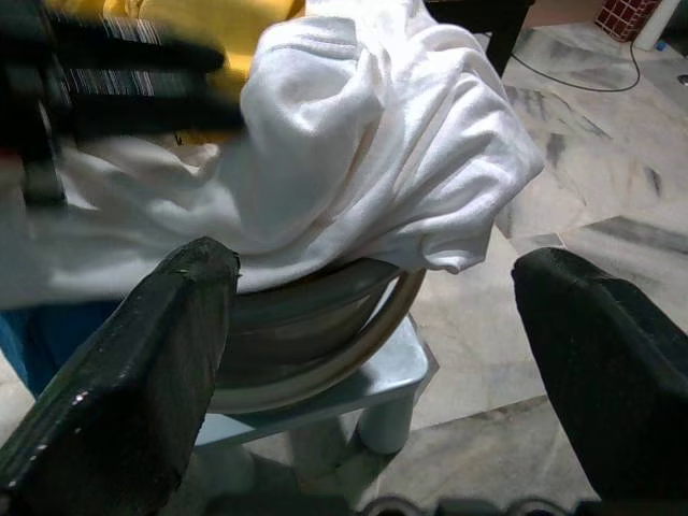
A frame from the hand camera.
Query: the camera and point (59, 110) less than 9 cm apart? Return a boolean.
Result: false
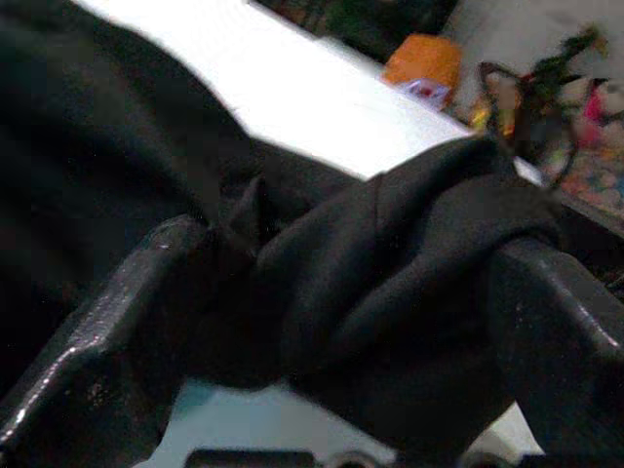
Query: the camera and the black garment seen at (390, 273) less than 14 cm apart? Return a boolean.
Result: true
